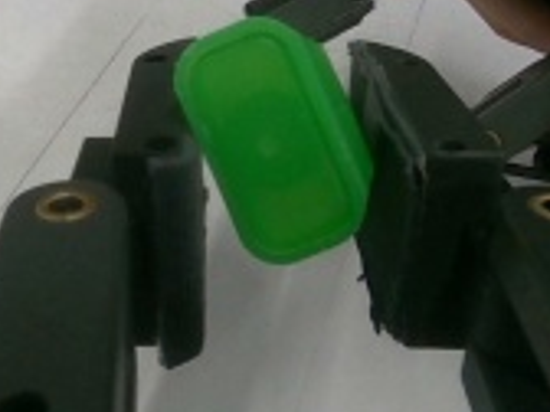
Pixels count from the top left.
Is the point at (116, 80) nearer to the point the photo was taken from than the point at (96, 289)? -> no
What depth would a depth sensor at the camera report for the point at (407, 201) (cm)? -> Estimated at 8.5 centimetres.
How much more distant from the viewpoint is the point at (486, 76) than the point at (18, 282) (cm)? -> Depth difference is 24.0 centimetres.
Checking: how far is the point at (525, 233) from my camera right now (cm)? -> The depth is 7.7 centimetres.
